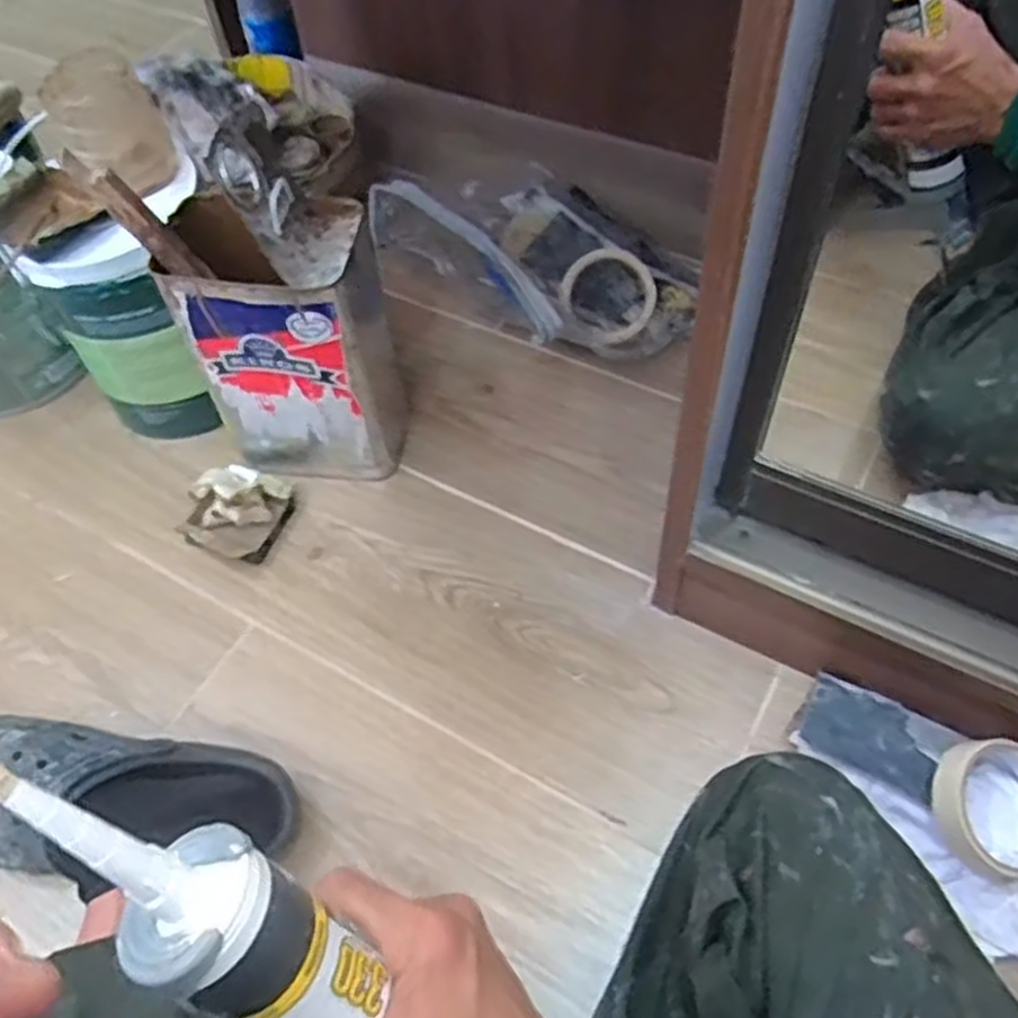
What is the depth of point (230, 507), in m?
0.782
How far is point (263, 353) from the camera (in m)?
0.701
